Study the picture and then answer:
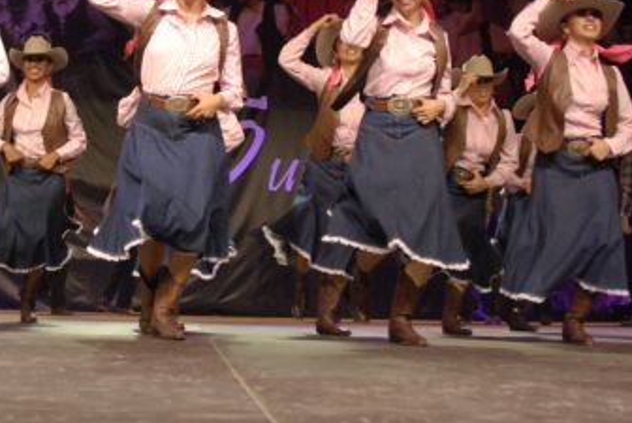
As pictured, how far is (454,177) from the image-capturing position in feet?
25.7

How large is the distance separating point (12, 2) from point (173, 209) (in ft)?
19.9

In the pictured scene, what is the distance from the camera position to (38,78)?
25.8ft

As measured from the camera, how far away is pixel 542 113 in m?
6.35

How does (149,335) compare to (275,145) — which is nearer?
(149,335)

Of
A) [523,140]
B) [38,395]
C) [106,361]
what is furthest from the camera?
[523,140]

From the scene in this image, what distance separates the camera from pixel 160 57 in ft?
18.1

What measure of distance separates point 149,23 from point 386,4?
19.5 ft

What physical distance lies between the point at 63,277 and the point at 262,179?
2.19 meters

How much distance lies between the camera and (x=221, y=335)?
6130 mm

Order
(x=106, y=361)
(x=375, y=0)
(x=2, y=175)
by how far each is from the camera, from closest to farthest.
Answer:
(x=106, y=361) < (x=375, y=0) < (x=2, y=175)

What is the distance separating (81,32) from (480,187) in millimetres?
4671

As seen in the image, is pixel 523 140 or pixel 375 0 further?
pixel 523 140

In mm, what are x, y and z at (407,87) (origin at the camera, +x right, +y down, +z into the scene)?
(441, -603, 5793)

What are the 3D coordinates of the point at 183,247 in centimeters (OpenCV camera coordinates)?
(-61, 17, 546)

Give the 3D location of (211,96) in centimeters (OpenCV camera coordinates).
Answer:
(-48, -53, 547)

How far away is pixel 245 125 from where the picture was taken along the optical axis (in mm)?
10983

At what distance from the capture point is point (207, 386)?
3436mm

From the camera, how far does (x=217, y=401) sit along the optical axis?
3084 millimetres

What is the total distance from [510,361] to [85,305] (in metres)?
6.74

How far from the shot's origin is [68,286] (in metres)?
10.9

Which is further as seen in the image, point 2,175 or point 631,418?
point 2,175

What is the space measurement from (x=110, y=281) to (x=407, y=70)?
18.7ft
